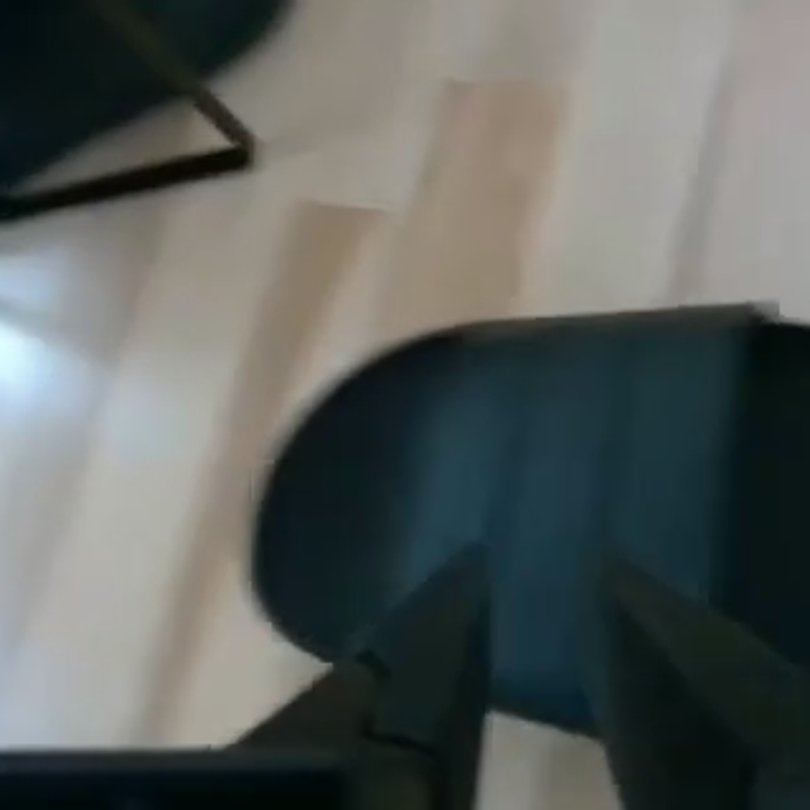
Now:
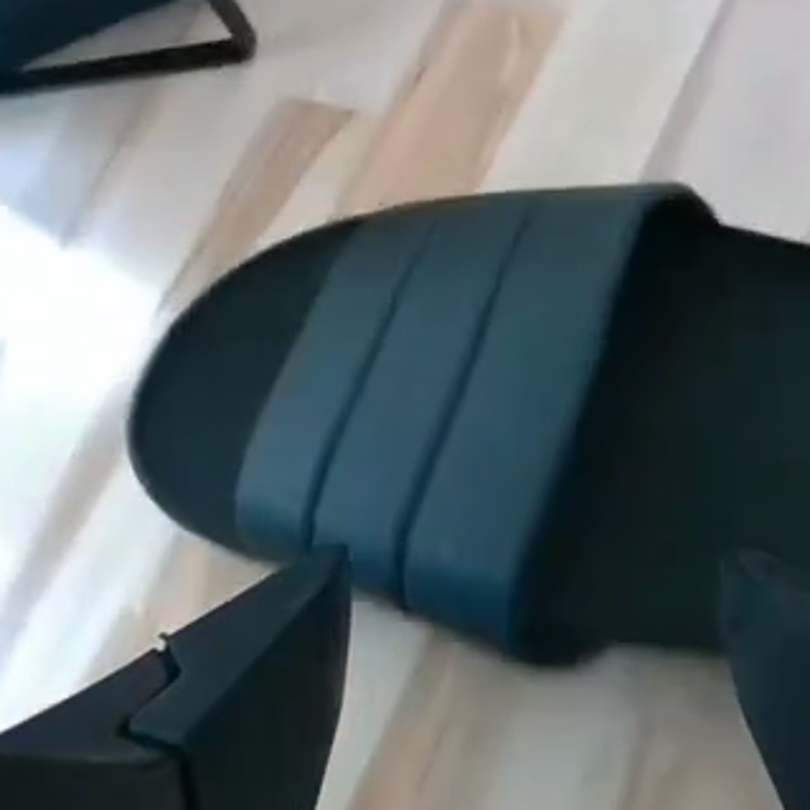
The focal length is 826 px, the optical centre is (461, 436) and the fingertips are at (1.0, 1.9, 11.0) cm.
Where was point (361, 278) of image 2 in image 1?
[479, 397]
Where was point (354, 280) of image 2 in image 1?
[472, 399]
